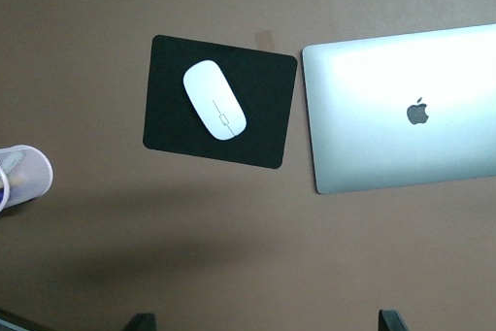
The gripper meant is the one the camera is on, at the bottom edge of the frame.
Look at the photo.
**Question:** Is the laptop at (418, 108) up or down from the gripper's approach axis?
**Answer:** You'd move up.

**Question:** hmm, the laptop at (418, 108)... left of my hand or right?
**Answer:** Going by the photo, right.

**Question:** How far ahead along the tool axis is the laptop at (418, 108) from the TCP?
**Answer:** 38.0 centimetres along the approach axis.

